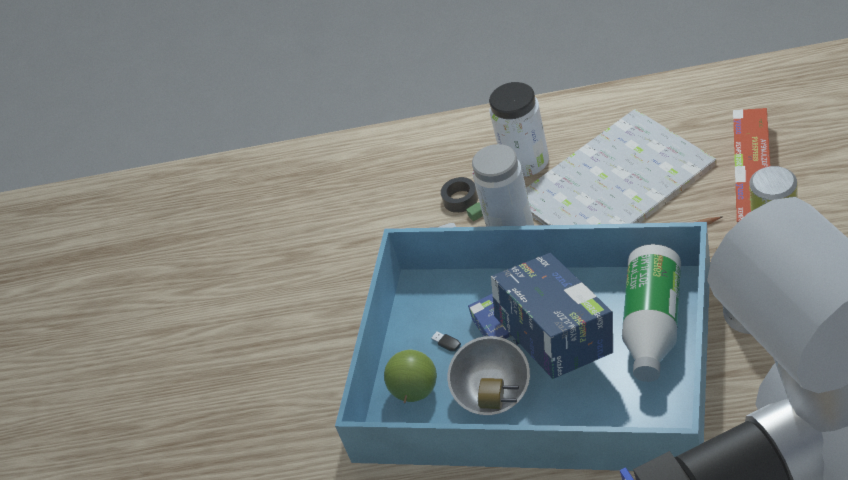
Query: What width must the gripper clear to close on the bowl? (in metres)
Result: approx. 0.09 m
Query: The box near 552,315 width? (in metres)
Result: approx. 0.10 m
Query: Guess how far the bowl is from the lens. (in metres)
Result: approx. 1.59 m
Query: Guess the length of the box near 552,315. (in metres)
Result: approx. 0.15 m
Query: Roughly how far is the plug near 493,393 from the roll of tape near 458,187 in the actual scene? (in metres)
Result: approx. 0.38 m
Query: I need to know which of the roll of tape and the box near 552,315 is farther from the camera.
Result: the roll of tape
